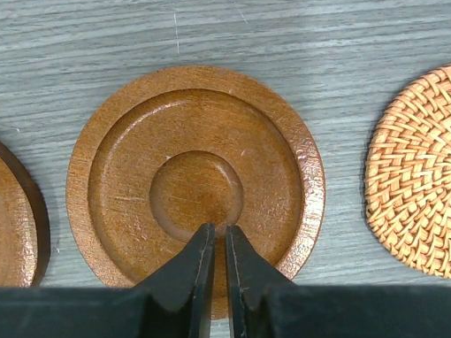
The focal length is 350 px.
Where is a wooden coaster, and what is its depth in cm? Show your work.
Location: (195, 179)
Opposite edges: (73, 149), (321, 222)
Size in the image = √((321 − 73)² + (222 − 149)²) = 259 px
Physical size ≈ 10.8 cm
Depth = focal length × physical size ÷ size in the image = 350 × 10.8 ÷ 259 = 14.6 cm
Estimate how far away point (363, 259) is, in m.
0.164
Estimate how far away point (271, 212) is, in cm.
15.0
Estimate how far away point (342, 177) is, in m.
0.158
